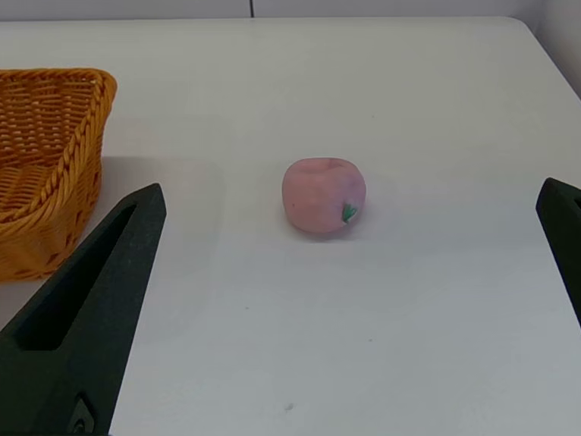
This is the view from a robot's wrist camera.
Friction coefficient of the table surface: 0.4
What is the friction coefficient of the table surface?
It is 0.4.
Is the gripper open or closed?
The gripper is open.
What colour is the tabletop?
The tabletop is white.
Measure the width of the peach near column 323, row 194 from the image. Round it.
Roughly 6cm
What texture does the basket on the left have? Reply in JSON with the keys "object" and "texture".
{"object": "basket", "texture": "woven"}
